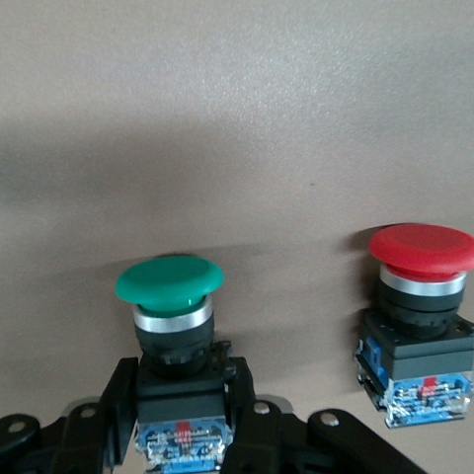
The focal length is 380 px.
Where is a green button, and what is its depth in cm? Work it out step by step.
Pixel: (167, 285)
Endpoints: (115, 289), (221, 282)
Apparent span = sqrt((221 - 115)^2 + (289 - 282)^2) = 106 px
Real span: about 3.8 cm
Distance = focal length * real span / apparent span = 380 * 3.8 / 106 = 13.6 cm
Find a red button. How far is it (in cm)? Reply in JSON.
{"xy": [421, 252], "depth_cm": 13.1}
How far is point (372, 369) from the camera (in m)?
0.156
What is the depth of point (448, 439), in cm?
18.9
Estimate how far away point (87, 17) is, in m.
0.125
